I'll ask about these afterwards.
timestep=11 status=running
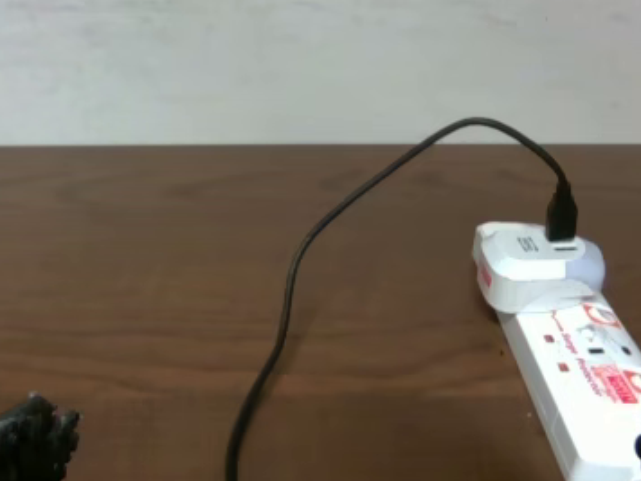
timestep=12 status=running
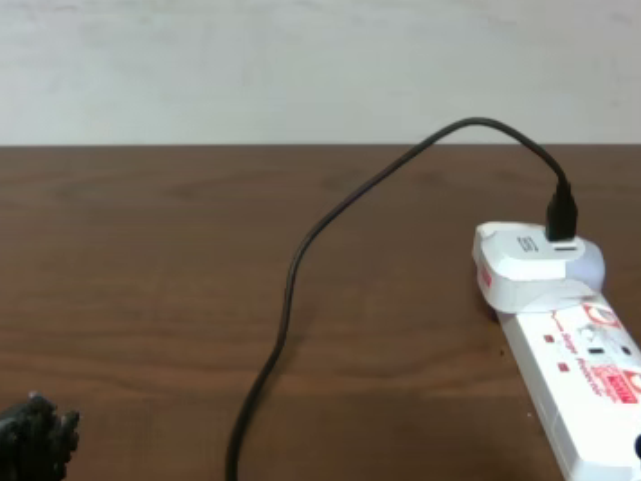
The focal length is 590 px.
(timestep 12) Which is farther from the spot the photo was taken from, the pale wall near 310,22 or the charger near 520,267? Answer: The pale wall
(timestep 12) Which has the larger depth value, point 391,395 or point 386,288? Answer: Point 386,288
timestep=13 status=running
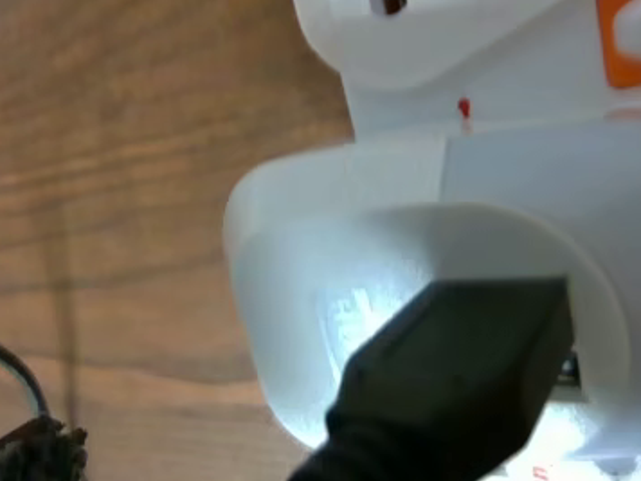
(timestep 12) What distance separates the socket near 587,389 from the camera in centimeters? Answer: 28.6 centimeters
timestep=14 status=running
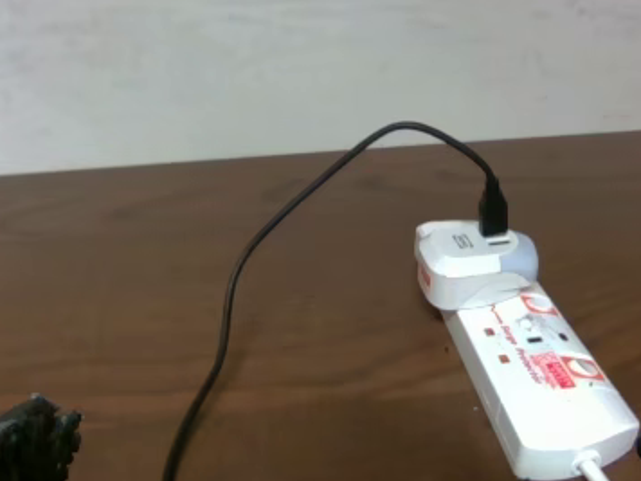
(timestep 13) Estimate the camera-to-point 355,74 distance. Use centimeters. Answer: 9.9 centimeters
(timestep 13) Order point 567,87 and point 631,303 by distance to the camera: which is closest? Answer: Point 631,303
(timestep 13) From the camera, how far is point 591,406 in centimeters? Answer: 6.7 centimeters
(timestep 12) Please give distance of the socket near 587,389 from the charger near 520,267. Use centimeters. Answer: 8.7 centimeters
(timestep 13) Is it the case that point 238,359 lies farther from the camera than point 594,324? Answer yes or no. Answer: Yes
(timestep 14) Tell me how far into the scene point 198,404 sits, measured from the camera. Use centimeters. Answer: 32.8 centimeters
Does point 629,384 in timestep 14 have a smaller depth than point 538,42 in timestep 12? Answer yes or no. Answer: Yes
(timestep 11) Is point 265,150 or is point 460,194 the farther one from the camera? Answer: Point 265,150
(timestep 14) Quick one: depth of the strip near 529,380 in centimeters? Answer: 29.7 centimeters
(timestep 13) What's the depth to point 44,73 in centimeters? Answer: 17.1 centimeters
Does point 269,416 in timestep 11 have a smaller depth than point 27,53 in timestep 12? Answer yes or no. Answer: Yes
